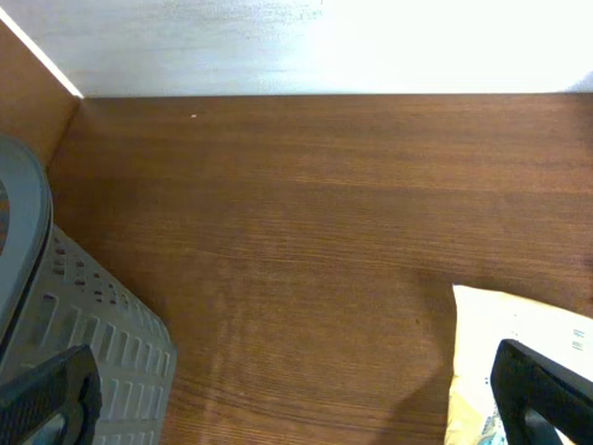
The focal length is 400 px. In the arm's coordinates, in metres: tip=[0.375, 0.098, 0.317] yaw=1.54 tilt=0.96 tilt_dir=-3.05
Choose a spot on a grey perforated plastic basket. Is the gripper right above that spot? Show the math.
Grey perforated plastic basket: pixel (12, 297)
Where the gripper would land: (353, 419)
Gap right in the image ≈ -0.127 m
Gap up in the image ≈ 0.035 m
Image right, in the arm's axes = (cos(yaw), sin(yaw)) = (cos(1.54), sin(1.54)) = (0.031, 1.000)
Image up, in the arm's axes = (-sin(yaw), cos(yaw)) = (-1.000, 0.031)
Move = gap right × image right + gap up × image up = -0.127 × (0.031, 1.000) + 0.035 × (-1.000, 0.031) = (-0.039, -0.126) m
Goal = tip + move = (0.375, 0.098) + (-0.039, -0.126) = (0.336, -0.028) m
Distance to move = √((-0.039)² + (-0.126)²) = 0.132 m
Lined up (within 0.02 m)? 0.132 ≥ 0.02, so no
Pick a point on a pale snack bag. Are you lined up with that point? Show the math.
Pale snack bag: pixel (500, 315)
Where the gripper would land: (353, 419)
Gap right in the image ≈ 0.138 m
Gap up in the image ≈ 0.082 m
Image right, in the arm's axes = (cos(yaw), sin(yaw)) = (cos(1.54), sin(1.54)) = (0.031, 1.000)
Image up, in the arm's axes = (-sin(yaw), cos(yaw)) = (-1.000, 0.031)
Move = gap right × image right + gap up × image up = 0.138 × (0.031, 1.000) + 0.082 × (-1.000, 0.031) = (-0.078, 0.141) m
Goal = tip + move = (0.375, 0.098) + (-0.078, 0.141) = (0.297, 0.239) m
Distance to move = √((-0.078)² + 0.141²) = 0.161 m
Lined up (within 0.02 m)? 0.161 ≥ 0.02, so no
